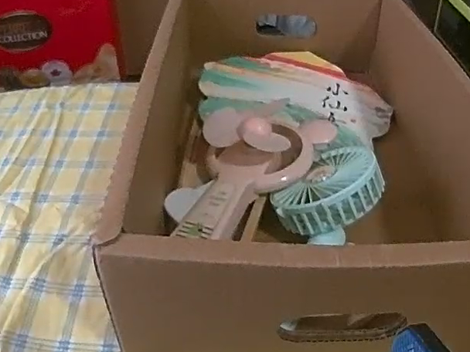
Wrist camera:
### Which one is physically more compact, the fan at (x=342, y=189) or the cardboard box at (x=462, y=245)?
the fan

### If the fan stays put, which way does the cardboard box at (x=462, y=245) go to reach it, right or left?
left

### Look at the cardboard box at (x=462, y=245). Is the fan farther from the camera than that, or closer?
farther

